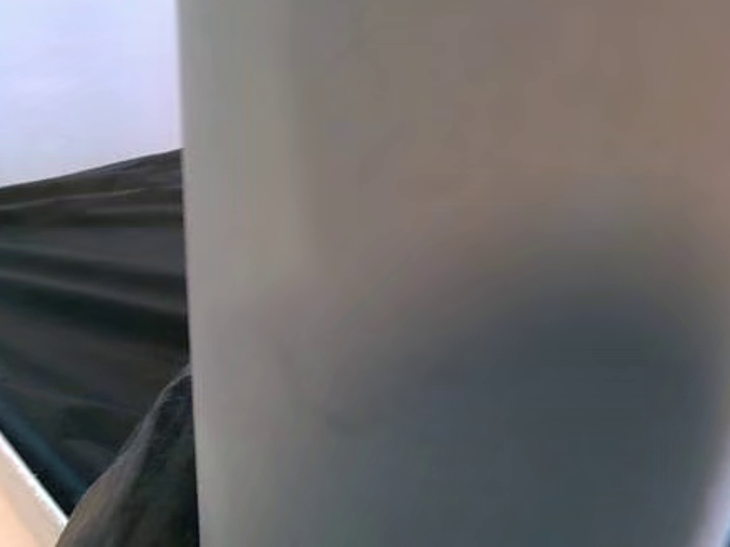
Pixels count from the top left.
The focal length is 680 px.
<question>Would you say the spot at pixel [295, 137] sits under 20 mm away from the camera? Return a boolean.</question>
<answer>false</answer>
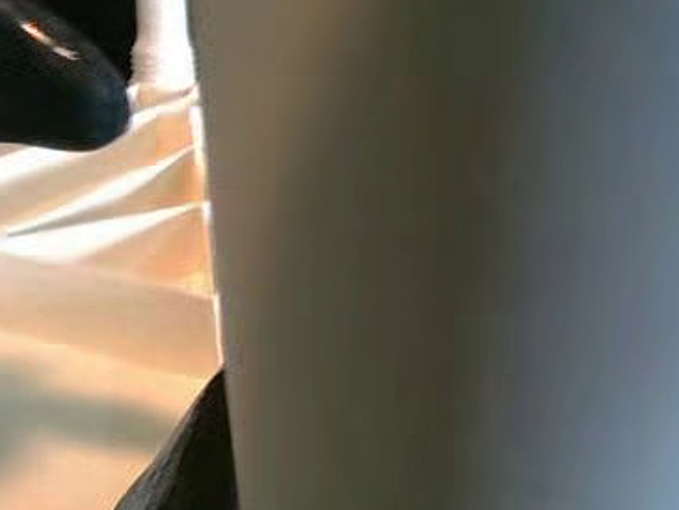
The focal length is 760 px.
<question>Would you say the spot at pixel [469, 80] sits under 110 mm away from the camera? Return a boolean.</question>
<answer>true</answer>
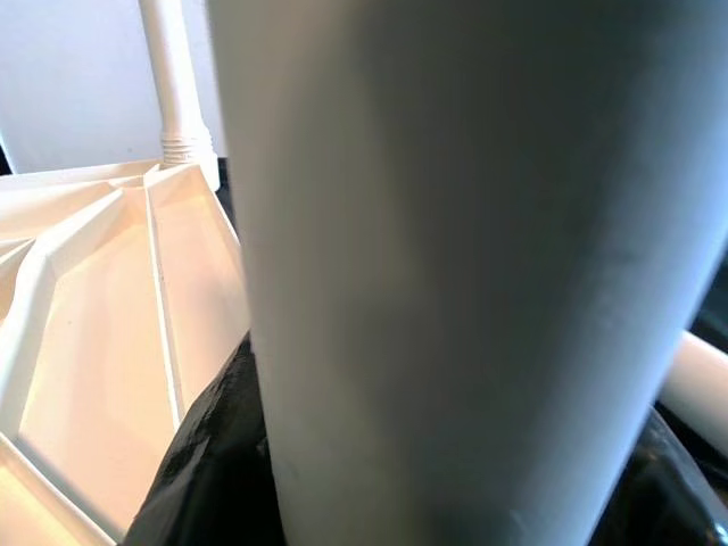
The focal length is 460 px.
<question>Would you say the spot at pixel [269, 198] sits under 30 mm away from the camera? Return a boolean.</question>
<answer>false</answer>
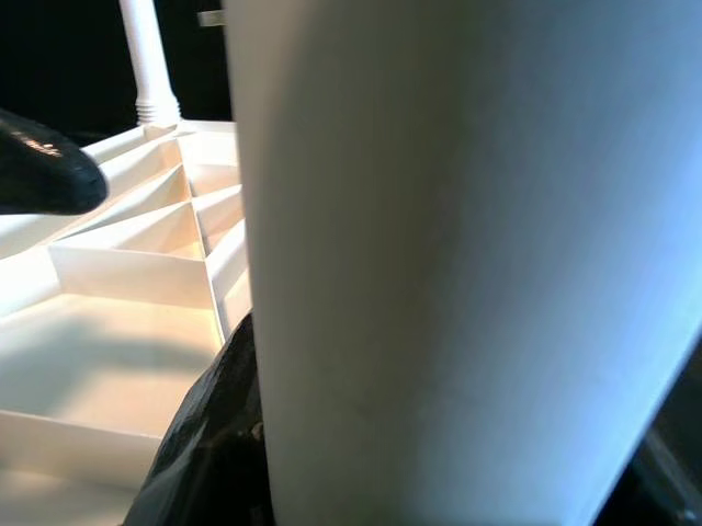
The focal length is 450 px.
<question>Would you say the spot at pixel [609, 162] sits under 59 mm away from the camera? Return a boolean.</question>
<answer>true</answer>
